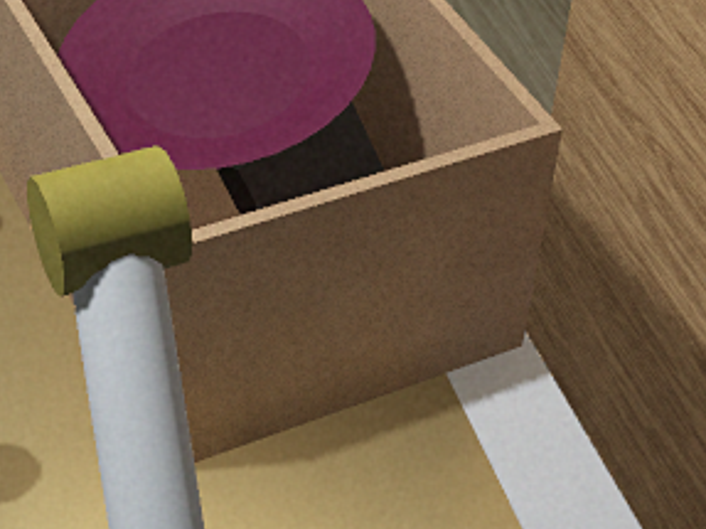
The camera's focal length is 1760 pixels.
The 3D distance between the plate located at (220, 55) and the spot at (635, 146) comes to 0.51m.
The 3D distance between the spot at (421, 254) and the spot at (183, 220) comes to 0.44m.
The 3D distance between the spot at (244, 25) and the spot at (384, 126) comes to 0.15m.
The 3D distance between the spot at (175, 439) and the spot at (345, 173) comes to 0.54m.
From the viewpoint of this photo, the plate located at (220, 55) is 1.38m away.
